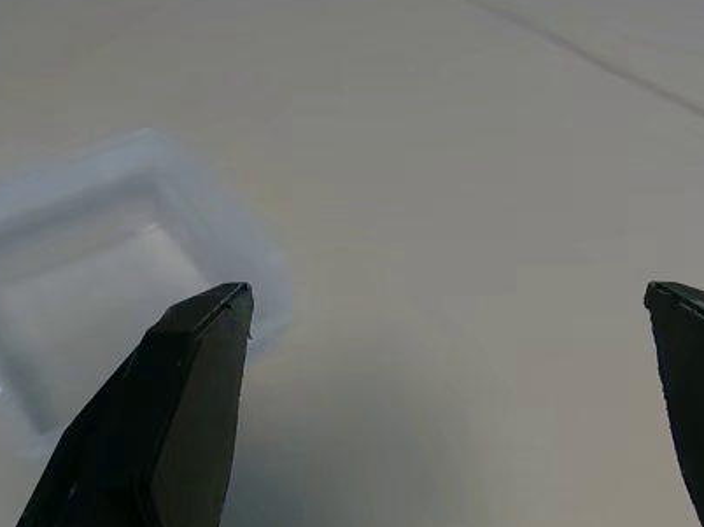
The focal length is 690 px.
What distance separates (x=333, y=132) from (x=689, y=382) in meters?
0.281

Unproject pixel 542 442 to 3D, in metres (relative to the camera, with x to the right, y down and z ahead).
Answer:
(0.071, 0.067, 0.253)

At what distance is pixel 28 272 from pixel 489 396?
197mm

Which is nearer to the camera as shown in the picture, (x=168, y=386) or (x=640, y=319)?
(x=168, y=386)

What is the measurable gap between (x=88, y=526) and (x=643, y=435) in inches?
9.16

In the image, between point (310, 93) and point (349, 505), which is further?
point (310, 93)

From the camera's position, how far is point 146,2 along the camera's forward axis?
441 millimetres

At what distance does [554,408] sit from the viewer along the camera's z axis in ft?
0.865

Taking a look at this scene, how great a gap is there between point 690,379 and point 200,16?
0.398 m

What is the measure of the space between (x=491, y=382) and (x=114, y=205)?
18.3 centimetres

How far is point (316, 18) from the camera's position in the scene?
437 millimetres

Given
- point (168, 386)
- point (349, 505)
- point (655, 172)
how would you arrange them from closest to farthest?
point (168, 386) < point (349, 505) < point (655, 172)

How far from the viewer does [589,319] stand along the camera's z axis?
29.3 centimetres

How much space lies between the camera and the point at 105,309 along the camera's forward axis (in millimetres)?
286

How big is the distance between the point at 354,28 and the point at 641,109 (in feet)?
0.592

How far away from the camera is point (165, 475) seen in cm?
8.3

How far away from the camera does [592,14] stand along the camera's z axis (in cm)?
45.9

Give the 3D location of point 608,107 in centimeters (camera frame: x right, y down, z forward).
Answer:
(14.8, -9.0, 38.9)

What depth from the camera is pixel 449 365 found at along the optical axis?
0.276 metres

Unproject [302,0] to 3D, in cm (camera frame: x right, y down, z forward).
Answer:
(-3.2, -17.1, 45.3)

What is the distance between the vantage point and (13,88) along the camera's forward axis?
1.230 ft

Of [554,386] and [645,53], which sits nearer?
[554,386]

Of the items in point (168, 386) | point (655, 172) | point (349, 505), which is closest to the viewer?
point (168, 386)
